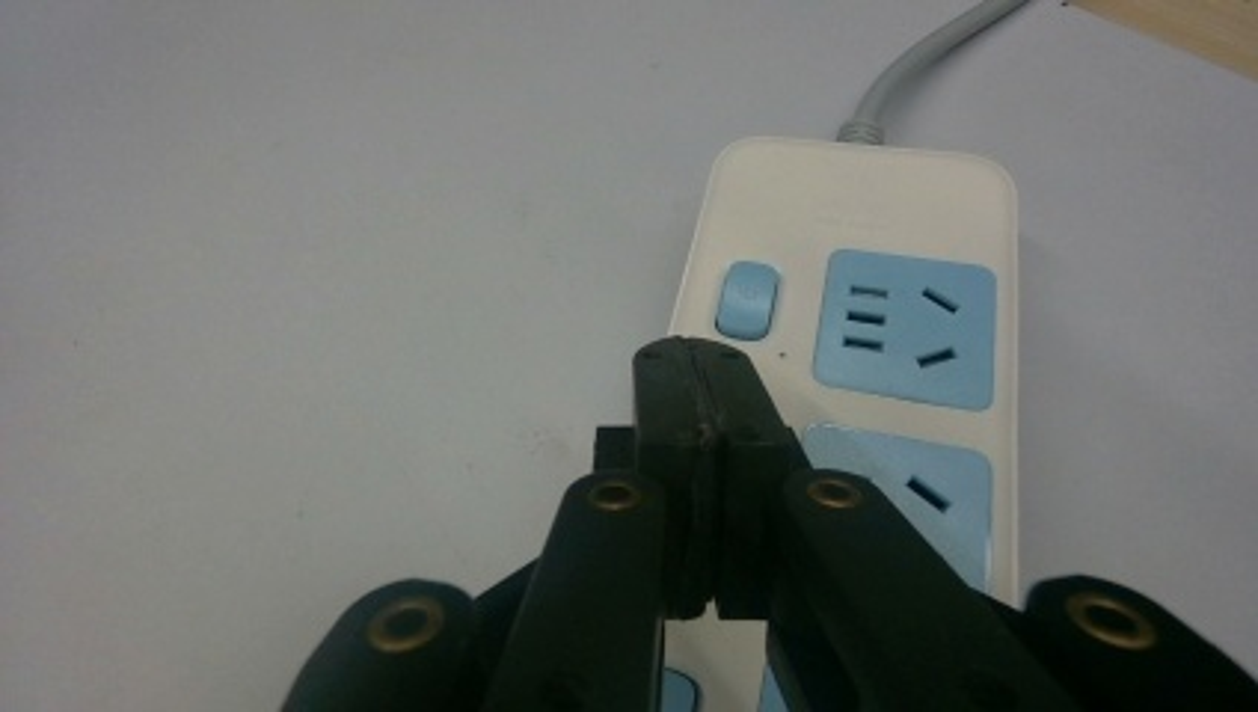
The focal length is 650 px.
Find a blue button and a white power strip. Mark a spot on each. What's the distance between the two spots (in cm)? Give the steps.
Blue button: pixel (749, 292), depth ≈ 13.9 cm
White power strip: pixel (850, 280), depth ≈ 13.8 cm
Difference across the image ≈ 2.2 cm
Depth difference = 13.9 - 13.8 = 0.1 cm
Total distance = sqrt(difference across the image^2 + depth difference^2) = sqrt(2.2^2 + 0.1^2) = 2.2 cm
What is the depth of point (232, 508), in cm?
16.8
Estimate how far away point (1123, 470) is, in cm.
13.9
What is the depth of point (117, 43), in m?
0.29
